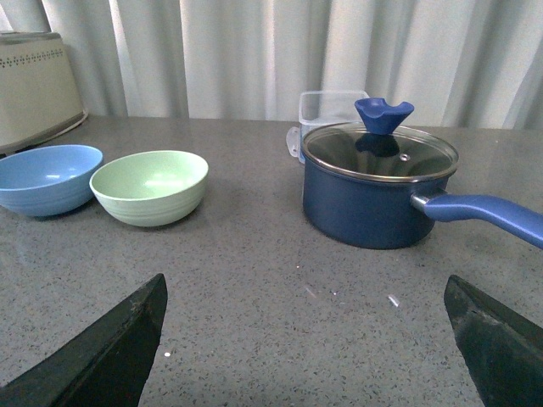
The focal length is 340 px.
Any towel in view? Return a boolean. false
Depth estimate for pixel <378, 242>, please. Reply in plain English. Somewhere near 35.5 centimetres.
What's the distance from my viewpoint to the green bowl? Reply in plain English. It's roughly 45.7 centimetres from the lens.
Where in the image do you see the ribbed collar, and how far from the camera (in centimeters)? The camera can't see the ribbed collar from here.
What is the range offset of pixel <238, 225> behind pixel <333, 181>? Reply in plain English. Just about 6.3 centimetres.
